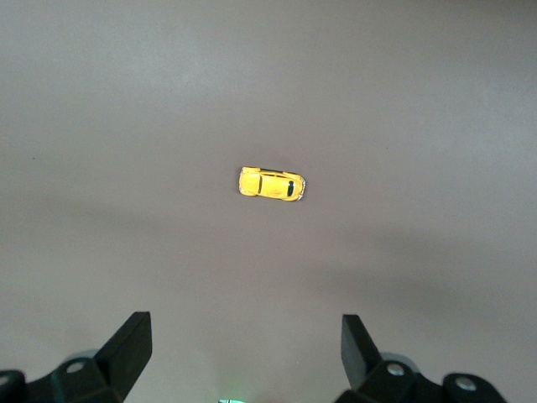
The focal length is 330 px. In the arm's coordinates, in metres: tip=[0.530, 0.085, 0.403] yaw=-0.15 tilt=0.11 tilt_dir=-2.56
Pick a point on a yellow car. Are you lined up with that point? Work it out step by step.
Yellow car: pixel (280, 185)
Going straight down, the gripper lands at: (279, 196)
Gap right in the picture ≈ 0.002 m
Gap up in the picture ≈ 0.020 m
Picture right, in the arm's axes = (cos(yaw), sin(yaw)) = (cos(-0.15), sin(-0.15)) = (0.989, -0.149)
Picture up, in the arm's axes = (-sin(yaw), cos(yaw)) = (0.149, 0.989)
Move = gap right * picture right + gap up * picture up = 0.002 * (0.989, -0.149) + 0.020 * (0.149, 0.989) = (0.005, 0.019) m
New position = tip + move = (0.530, 0.085) + (0.005, 0.019) = (0.535, 0.104) m
Length of the move = sqrt(0.005^2 + 0.019^2) = 0.01965 m
Lined up (within 0.02 m)? 0.01965 < 0.02, so yes
